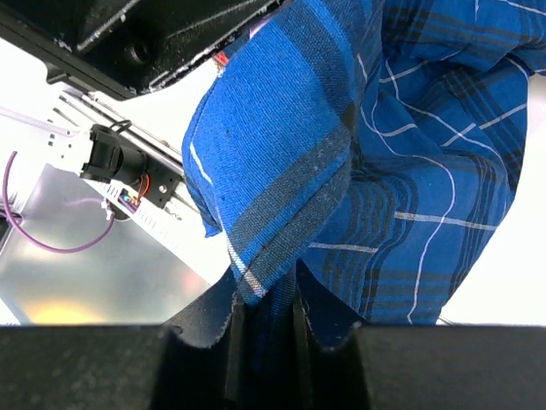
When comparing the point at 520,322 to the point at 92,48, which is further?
the point at 520,322

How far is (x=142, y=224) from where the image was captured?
691 mm

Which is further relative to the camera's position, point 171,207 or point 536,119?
point 171,207

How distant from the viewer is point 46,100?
83.4 cm

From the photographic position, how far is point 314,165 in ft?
0.283

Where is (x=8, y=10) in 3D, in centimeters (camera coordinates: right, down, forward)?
(-5.8, -4.3, 8.3)

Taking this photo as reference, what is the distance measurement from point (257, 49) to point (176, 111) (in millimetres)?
655

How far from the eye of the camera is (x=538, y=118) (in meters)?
0.452

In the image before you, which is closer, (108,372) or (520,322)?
(108,372)

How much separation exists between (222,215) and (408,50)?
1.039 ft

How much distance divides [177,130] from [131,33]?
24.13 inches

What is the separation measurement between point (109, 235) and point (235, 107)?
0.712m

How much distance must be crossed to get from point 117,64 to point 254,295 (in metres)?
0.072

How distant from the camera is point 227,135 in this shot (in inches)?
3.29

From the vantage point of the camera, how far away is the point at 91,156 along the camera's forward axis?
573mm

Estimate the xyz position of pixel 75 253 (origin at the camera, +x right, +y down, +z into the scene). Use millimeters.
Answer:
(-393, 97, 755)

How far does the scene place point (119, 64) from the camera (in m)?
0.103

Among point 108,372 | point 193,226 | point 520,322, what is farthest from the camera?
point 193,226

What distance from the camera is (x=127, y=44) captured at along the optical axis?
10.1 cm

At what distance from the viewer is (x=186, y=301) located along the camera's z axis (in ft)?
2.073

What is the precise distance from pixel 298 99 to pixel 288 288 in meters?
0.046

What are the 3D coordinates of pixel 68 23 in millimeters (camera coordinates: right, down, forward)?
(-50, -44, 92)

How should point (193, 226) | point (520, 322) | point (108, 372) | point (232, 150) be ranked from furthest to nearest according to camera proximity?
1. point (193, 226)
2. point (520, 322)
3. point (232, 150)
4. point (108, 372)
